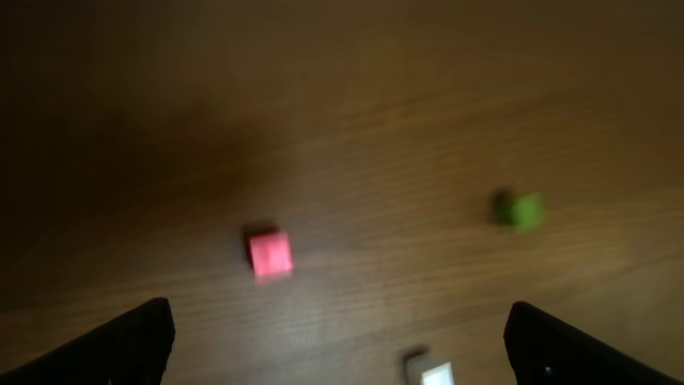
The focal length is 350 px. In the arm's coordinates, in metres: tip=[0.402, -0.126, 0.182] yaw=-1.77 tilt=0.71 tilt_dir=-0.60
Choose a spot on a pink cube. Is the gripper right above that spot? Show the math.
Pink cube: at (270, 253)
Spot straight below the gripper: (263, 278)
Gap right in the image ≈ 0.003 m
Gap up in the image ≈ 0.018 m
Image right, in the arm's axes = (cos(yaw), sin(yaw)) = (cos(-1.77), sin(-1.77)) = (-0.198, -0.980)
Image up, in the arm's axes = (-sin(yaw), cos(yaw)) = (0.980, -0.198)
Move = gap right · image right + gap up · image up = 0.003 · (-0.198, -0.980) + 0.018 · (0.980, -0.198) = (0.017, -0.007) m
Target = tip + move = (0.402, -0.126) + (0.017, -0.007) = (0.419, -0.133) m
Length of the move = √(0.017² + (-0.007)²) = 0.018 m
Lined up (within 0.02 m)? 0.018 < 0.02, so yes
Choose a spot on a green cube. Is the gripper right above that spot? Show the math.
Green cube: at (517, 209)
Spot straight below the gripper: (263, 278)
Gap right in the image ≈ 0.239 m
Gap up in the image ≈ 0.069 m
Image right, in the arm's axes = (cos(yaw), sin(yaw)) = (cos(-1.77), sin(-1.77)) = (-0.198, -0.980)
Image up, in the arm's axes = (-sin(yaw), cos(yaw)) = (0.980, -0.198)
Move = gap right · image right + gap up · image up = 0.239 · (-0.198, -0.980) + 0.069 · (0.980, -0.198) = (0.020, -0.248) m
Target = tip + move = (0.402, -0.126) + (0.020, -0.248) = (0.422, -0.374) m
Length of the move = √(0.020² + (-0.248)²) = 0.249 m
Lined up (within 0.02 m)? 0.249 ≥ 0.02, so no
